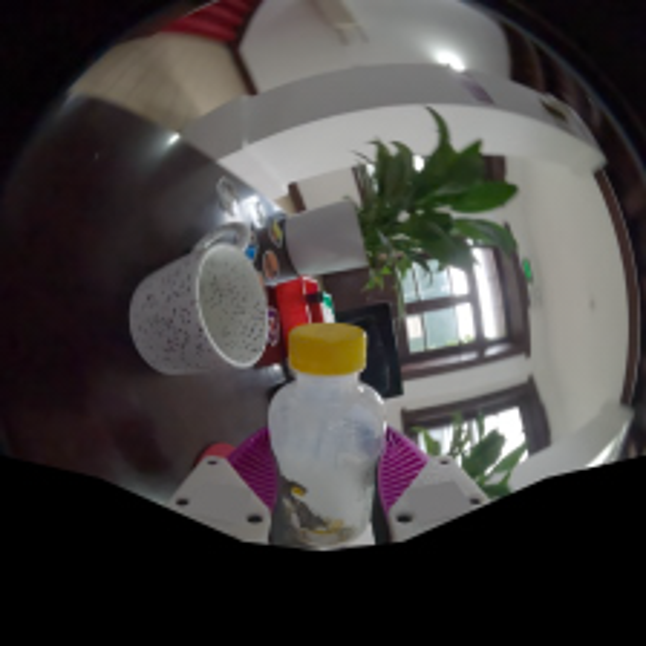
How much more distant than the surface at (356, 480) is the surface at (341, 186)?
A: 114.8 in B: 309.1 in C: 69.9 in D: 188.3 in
A
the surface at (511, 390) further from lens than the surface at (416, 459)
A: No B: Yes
B
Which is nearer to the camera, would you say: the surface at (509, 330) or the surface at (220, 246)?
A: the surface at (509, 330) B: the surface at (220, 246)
B
